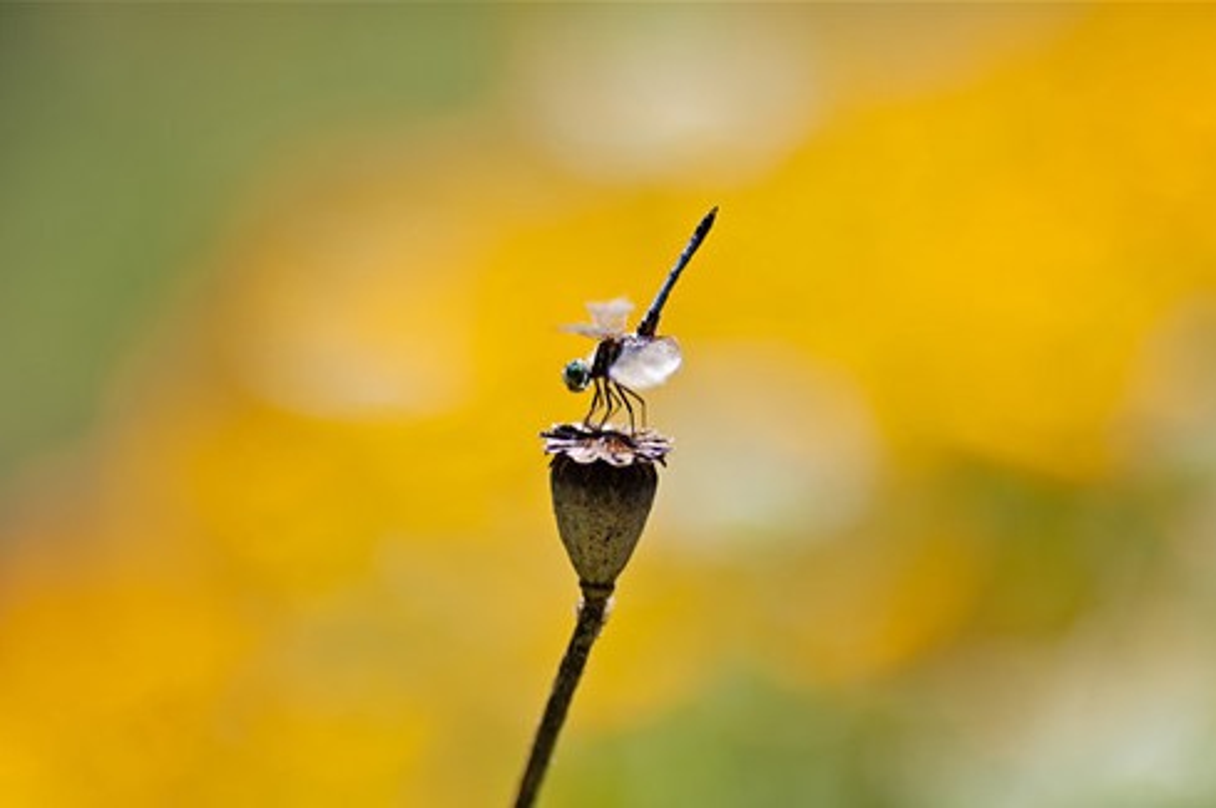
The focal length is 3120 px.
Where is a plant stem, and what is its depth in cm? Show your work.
Location: (563, 689)
Endpoints: (520, 806), (600, 587)
Size in pixels = √((600 - 520)² + (806 - 587)²) = 233 px
Actual size ≈ 3.8 cm
Depth = focal length · actual size / size in pixels = 3120 · 3.8 / 233 = 50.9 cm
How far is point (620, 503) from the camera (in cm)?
52.4
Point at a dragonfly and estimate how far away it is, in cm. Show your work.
Location: (630, 349)
Endpoints: (585, 423), (714, 207)
Size in pixels = √((714 - 585)² + (423 - 207)²) = 252 px
Actual size ≈ 4.4 cm
Depth = focal length · actual size / size in pixels = 3120 · 4.4 / 252 = 54.5 cm
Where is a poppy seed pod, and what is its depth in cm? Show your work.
Location: (603, 495)
Endpoints: (598, 590), (608, 428)
Size in pixels = √((608 - 598)² + (590 - 428)²) = 162 px
Actual size ≈ 2.7 cm
Depth = focal length · actual size / size in pixels = 3120 · 2.7 / 162 = 52.0 cm
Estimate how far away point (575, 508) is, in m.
0.526
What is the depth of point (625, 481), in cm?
52.7
